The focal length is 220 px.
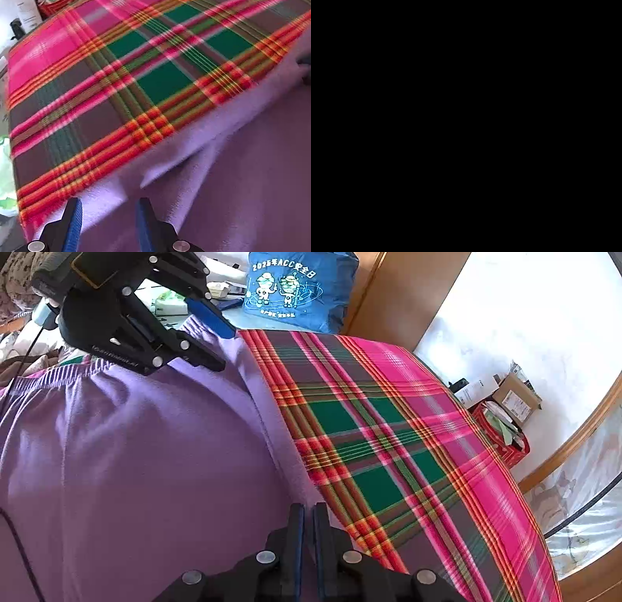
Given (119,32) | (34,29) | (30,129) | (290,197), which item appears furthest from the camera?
(34,29)

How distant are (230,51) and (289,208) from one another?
0.159m

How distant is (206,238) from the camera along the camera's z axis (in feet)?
0.456

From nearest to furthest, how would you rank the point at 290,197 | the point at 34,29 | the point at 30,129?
1. the point at 290,197
2. the point at 30,129
3. the point at 34,29

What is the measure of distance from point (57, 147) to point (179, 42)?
0.581 feet

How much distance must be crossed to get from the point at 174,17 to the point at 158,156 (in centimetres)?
20.3

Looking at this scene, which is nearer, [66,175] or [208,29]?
[66,175]

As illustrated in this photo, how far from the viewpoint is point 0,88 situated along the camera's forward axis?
39.44 inches

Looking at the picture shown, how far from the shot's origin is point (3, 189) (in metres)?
0.308

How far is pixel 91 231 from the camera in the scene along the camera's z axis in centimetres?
15.0

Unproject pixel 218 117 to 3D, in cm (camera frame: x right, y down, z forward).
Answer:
(4.6, -0.6, 16.1)

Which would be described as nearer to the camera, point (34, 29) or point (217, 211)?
point (217, 211)

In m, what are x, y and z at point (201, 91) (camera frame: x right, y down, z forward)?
(0.043, -0.032, 0.204)

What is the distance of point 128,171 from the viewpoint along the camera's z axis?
0.147m

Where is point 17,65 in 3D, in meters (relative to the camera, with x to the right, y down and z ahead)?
(-0.231, -0.112, 0.324)

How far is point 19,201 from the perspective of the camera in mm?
186

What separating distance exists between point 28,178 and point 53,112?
82 mm

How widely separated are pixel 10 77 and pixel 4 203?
0.218 m

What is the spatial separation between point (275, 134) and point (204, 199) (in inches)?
3.12

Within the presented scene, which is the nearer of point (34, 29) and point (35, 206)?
point (35, 206)

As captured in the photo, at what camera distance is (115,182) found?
144mm

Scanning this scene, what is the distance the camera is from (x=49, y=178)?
0.193 meters

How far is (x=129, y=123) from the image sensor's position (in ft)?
0.668
